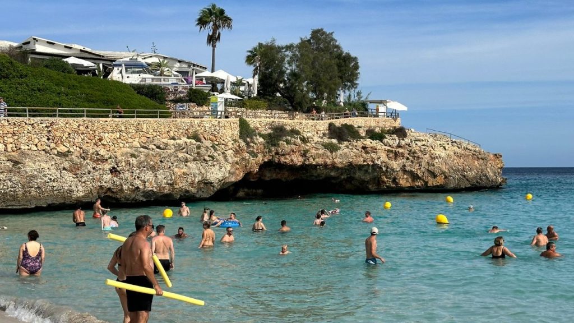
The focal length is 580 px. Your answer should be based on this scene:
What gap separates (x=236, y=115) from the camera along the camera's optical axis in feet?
128

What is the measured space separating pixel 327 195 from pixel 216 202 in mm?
9479

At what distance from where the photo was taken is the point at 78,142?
30.2 metres

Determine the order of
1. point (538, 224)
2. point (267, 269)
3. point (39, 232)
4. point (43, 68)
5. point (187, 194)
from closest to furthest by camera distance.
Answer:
point (267, 269), point (39, 232), point (538, 224), point (187, 194), point (43, 68)

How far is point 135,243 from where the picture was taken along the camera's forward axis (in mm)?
7645

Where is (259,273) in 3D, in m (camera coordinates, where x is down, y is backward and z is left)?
(3.14, -16.08, 0.76)

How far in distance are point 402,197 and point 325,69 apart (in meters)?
15.3

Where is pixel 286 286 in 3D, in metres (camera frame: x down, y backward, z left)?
(3.15, -14.51, 0.02)

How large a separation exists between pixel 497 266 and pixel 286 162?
76.1 ft

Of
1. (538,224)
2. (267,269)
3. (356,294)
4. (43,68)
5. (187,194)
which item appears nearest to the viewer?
(356,294)

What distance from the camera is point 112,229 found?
2408cm

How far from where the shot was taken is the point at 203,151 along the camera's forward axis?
34219 millimetres

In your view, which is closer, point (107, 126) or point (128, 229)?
point (128, 229)

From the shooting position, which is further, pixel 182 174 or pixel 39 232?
pixel 182 174

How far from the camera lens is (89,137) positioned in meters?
30.6

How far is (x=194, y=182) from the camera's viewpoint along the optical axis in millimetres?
33500

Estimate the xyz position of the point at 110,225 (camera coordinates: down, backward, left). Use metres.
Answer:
(2.64, -23.88, 7.33)

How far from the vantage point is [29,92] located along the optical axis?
129 ft

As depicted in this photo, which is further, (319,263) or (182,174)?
(182,174)

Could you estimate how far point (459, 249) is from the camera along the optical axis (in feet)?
67.3

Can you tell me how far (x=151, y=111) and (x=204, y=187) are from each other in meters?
9.01

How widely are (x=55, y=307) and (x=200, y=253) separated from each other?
803 centimetres

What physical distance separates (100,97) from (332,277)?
31238 mm
